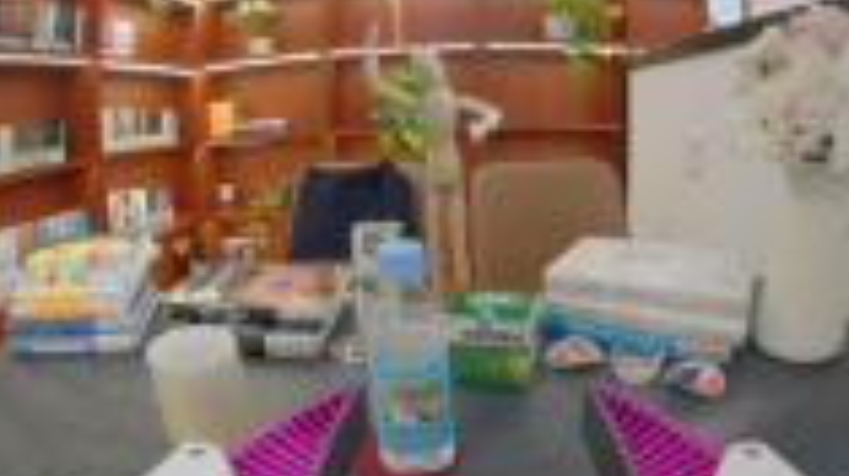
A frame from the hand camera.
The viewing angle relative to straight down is 75°.
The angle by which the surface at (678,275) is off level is 3°.
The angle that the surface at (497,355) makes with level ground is 90°.
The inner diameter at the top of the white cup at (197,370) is 3.0 inches.
